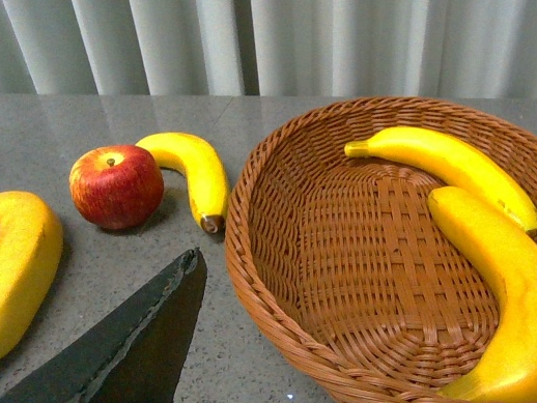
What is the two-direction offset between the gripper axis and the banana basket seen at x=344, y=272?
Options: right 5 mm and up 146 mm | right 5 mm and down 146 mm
right 5 mm and down 146 mm
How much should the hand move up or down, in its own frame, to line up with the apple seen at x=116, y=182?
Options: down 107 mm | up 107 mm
down 107 mm
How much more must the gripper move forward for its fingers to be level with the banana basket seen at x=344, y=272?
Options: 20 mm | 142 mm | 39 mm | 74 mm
142 mm
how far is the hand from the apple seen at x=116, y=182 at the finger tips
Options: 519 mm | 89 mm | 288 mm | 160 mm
288 mm
